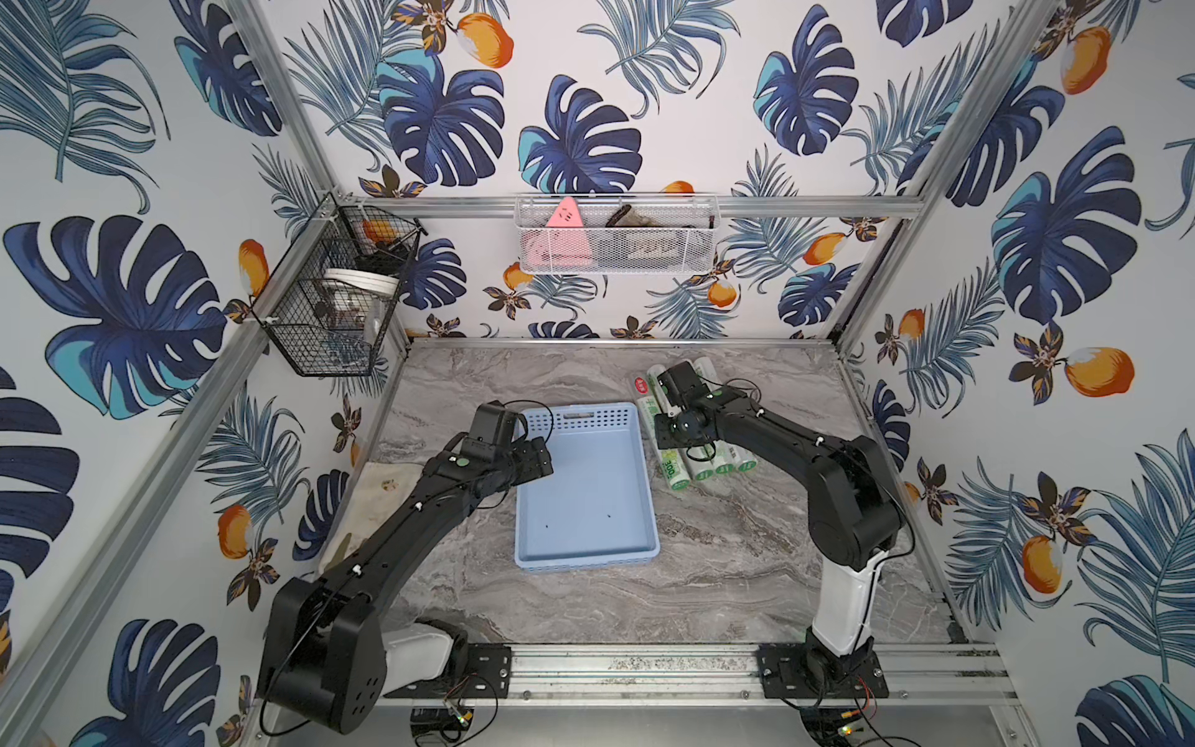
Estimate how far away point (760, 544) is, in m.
0.903
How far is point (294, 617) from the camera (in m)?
0.412
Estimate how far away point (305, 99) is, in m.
0.812
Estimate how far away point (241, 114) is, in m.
0.717
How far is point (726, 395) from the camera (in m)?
0.711
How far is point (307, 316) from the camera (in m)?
0.811
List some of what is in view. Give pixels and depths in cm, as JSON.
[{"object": "white bowl in basket", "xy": [383, 284], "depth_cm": 82.6}, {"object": "aluminium front rail", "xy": [546, 673], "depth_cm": 77.1}, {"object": "pink triangular item", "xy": [569, 244], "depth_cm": 88.8}, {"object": "brown item in basket", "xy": [625, 217], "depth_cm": 92.2}]
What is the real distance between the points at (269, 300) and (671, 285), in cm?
82.7
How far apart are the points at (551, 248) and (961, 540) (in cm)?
94.9
